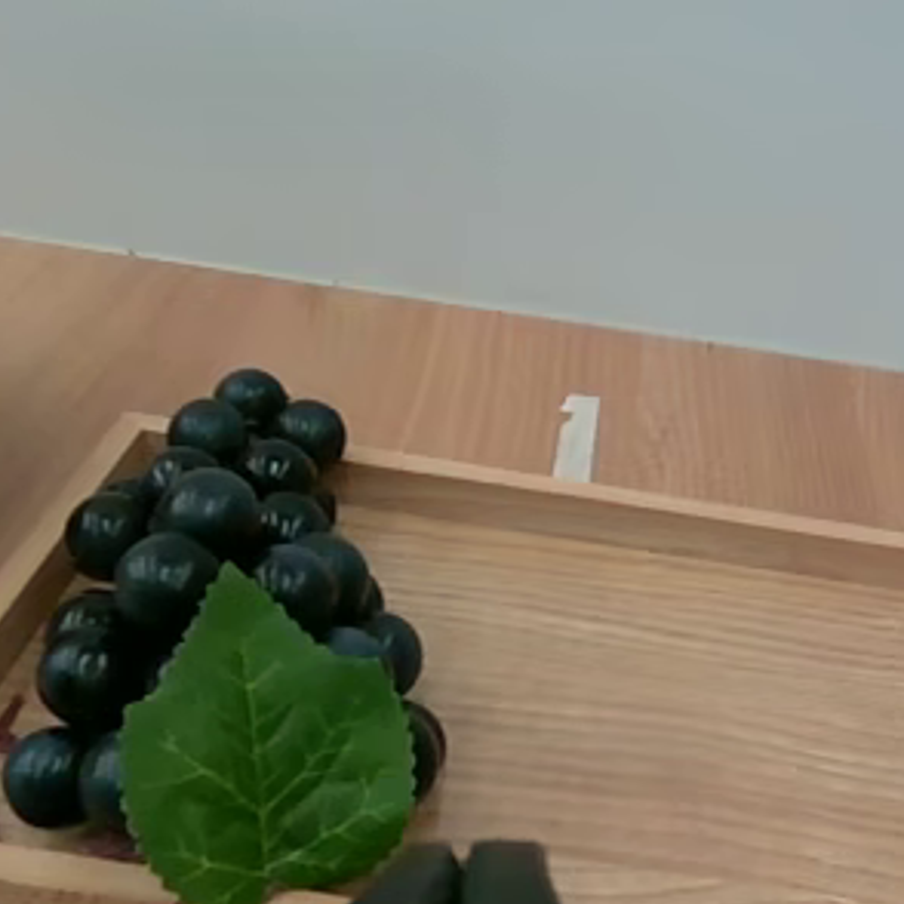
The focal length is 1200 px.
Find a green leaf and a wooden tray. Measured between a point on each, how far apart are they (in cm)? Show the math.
Green leaf: at (269, 757), depth ≈ 22.0 cm
Wooden tray: at (779, 742), depth ≈ 29.7 cm
Difference across the image ≈ 10.6 cm
Depth difference = 29.7 − 22.0 = 7.7 cm
Total distance = √(difference across the image² + depth difference²) = √(10.6² + 7.7²) = 13.1 cm
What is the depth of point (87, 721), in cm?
23.4
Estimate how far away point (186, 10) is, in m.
0.419
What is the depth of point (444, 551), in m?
0.337
